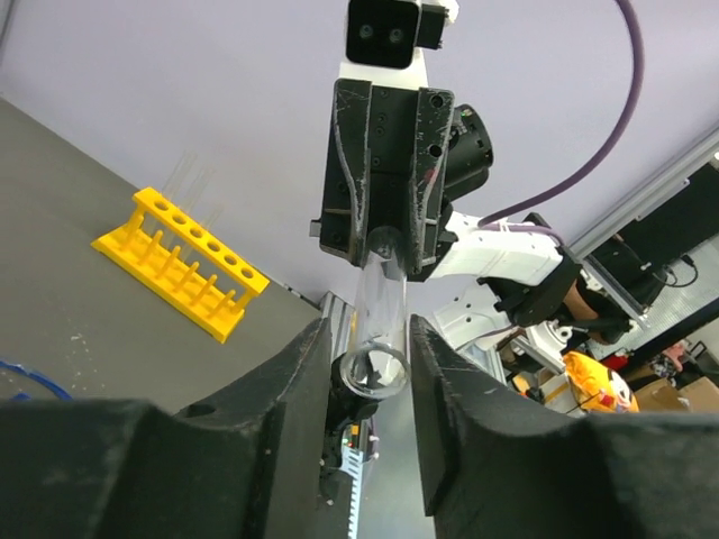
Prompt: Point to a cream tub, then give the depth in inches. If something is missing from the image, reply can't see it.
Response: can't see it

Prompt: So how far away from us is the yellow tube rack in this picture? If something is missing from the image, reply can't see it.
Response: 27.1 inches.

